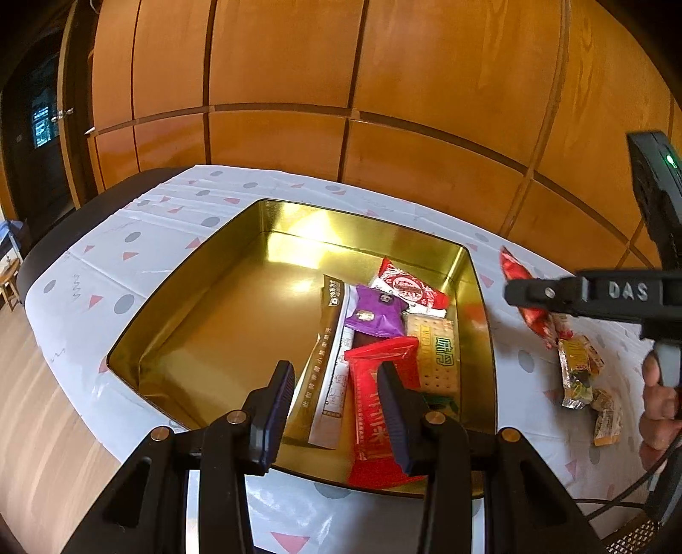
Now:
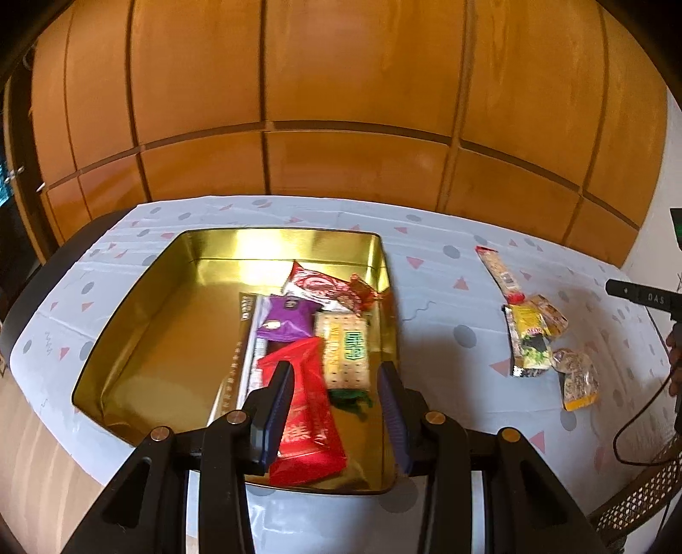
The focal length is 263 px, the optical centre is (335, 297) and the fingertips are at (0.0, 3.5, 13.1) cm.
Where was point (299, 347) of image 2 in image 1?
[394, 345]
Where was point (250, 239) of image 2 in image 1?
[332, 222]
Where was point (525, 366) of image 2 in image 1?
[573, 398]
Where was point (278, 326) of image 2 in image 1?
[371, 319]
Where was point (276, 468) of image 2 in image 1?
[357, 469]
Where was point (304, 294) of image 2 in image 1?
[392, 292]
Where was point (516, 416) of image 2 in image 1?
[558, 442]
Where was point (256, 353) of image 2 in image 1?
[342, 343]
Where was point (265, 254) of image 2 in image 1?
[346, 242]
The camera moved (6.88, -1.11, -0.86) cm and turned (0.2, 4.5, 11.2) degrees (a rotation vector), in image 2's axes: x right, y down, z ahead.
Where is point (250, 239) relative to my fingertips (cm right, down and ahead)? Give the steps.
In image 1: (332, 222)
Lens distortion: too large to triangulate
Depth by eye: about 32.7 cm
Right of the camera: about -11.2 cm
Down from the camera: about -7.7 cm
From the fingertips = (right, down, depth) - fingertips = (-11.2, -7.7, 32.7) - (0.0, 3.5, 13.1) = (-11.2, -11.2, 19.6) cm
Between the fingers? no
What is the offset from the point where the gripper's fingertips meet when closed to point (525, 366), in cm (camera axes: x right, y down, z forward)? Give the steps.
In image 1: (573, 398)
Lens distortion: too large to triangulate
Depth by eye: about 21.5 cm
Right of the camera: about 19.9 cm
Down from the camera: about 7.2 cm
From the fingertips = (right, down, depth) - fingertips = (19.9, 7.2, 21.5) - (0.0, 3.5, 13.1) = (19.9, 3.7, 8.4) cm
Between the fingers? no
